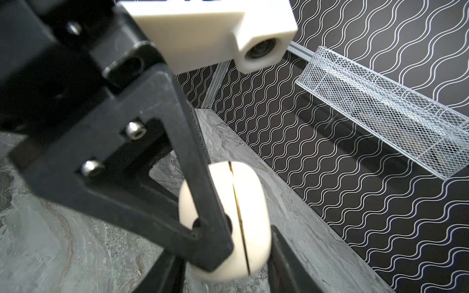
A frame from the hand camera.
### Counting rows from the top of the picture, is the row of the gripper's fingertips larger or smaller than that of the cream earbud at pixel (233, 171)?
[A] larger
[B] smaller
[A] larger

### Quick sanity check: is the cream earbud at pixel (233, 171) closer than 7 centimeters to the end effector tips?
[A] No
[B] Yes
[B] Yes

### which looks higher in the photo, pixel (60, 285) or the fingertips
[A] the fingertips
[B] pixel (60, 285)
[A] the fingertips

